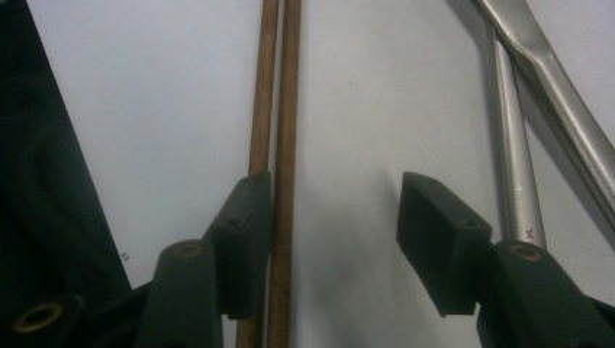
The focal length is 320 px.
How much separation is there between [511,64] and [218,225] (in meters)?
0.113

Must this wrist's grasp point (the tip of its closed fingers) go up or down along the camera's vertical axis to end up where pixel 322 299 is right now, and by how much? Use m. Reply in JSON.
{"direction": "down", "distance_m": 0.038}

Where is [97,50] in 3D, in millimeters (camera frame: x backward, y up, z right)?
(-121, 48, -81)

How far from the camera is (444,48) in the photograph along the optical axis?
0.118m

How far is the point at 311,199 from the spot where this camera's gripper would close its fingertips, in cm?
0.8

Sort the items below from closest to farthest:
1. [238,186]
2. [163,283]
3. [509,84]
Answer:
1. [163,283]
2. [238,186]
3. [509,84]

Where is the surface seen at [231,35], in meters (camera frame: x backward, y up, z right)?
(-0.120, 0.053, -0.029)

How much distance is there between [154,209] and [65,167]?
0.091 meters

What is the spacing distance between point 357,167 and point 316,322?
0.188 feet

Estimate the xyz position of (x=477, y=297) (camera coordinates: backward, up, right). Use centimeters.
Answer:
(-6.9, -2.7, 3.8)

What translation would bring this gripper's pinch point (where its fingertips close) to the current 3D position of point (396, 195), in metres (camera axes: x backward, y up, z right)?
(-0.002, -0.001, 0.024)

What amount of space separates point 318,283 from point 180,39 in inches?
4.14

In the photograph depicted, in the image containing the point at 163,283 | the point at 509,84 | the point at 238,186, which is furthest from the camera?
the point at 509,84

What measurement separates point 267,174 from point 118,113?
64 millimetres

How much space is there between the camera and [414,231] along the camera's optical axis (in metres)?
0.084

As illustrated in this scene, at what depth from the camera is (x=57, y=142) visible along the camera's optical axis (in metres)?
0.174

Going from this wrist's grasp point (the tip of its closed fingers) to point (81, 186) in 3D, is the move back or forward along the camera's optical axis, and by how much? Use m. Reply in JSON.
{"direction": "forward", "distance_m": 0.053}

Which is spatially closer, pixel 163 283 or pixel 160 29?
pixel 163 283

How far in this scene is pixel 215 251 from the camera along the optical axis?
68 mm

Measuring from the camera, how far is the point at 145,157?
0.118 meters

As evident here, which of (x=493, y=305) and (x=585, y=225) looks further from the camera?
(x=585, y=225)

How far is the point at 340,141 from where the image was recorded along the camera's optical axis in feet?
0.380

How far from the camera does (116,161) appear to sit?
118 mm

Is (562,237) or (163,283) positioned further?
(562,237)

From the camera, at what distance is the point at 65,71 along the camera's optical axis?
4.74 inches

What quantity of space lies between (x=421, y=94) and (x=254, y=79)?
62 mm

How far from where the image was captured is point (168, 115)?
119 mm
